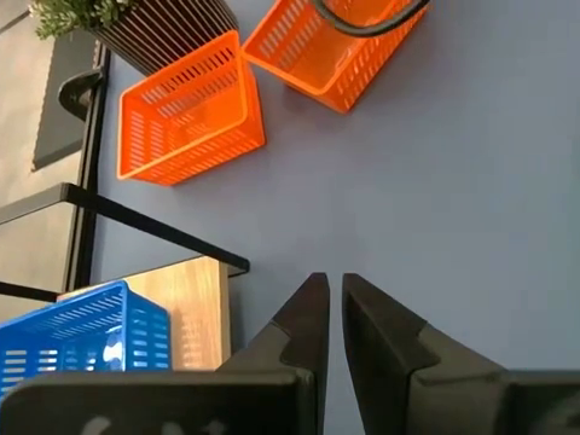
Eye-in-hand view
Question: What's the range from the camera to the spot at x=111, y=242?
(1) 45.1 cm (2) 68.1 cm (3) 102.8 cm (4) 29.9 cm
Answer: 1

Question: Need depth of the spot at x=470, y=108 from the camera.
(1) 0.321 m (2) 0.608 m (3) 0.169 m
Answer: 1

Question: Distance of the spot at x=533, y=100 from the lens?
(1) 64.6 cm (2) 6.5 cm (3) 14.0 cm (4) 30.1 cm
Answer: 4

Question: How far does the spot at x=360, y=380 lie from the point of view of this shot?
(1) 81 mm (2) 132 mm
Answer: 1

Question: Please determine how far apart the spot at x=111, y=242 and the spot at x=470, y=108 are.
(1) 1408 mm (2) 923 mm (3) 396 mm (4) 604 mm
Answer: 3

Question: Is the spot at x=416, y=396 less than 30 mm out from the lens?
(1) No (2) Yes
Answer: 1

